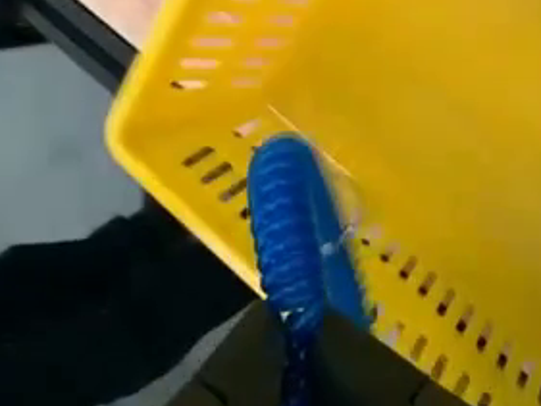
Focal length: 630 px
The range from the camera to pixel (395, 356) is 8.2 cm.
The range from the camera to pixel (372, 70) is 18.2 cm.
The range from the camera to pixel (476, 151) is 17.7 cm.
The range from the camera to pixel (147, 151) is 16.3 cm.
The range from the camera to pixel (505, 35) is 16.5 cm.
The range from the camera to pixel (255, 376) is 7.5 cm.
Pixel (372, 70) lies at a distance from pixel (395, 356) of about 11.7 cm.
